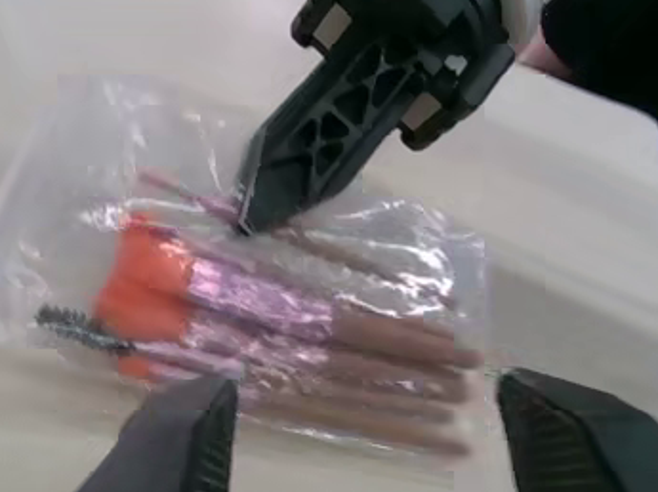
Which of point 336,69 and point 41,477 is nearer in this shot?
point 41,477

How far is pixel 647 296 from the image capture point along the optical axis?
0.338 m

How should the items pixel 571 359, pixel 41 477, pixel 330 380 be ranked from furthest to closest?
pixel 571 359 → pixel 330 380 → pixel 41 477

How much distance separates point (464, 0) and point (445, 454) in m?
0.132

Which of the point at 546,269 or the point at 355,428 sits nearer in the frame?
the point at 355,428

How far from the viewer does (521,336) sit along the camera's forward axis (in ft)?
0.904

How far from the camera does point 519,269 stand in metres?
0.322

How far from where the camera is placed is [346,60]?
22.3 centimetres

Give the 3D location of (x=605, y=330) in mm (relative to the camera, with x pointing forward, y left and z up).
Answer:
(302, -110, -34)

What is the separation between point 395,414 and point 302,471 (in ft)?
0.122

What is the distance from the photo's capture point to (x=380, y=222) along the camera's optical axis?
0.257m

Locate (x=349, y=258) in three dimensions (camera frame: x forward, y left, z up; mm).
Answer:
(233, -6, -4)

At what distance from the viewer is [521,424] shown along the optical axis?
0.301 ft

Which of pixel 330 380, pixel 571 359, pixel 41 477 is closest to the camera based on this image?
pixel 41 477

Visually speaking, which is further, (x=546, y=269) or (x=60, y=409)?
(x=546, y=269)

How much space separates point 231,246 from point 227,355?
1.26 inches

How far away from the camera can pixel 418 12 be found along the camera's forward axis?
8.70 inches

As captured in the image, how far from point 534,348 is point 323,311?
0.321 feet

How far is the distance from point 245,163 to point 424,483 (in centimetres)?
10.3

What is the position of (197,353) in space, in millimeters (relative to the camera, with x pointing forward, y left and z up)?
(197, 35, -29)

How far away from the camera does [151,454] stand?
70mm

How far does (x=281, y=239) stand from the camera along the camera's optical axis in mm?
224

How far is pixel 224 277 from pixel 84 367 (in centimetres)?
4.4
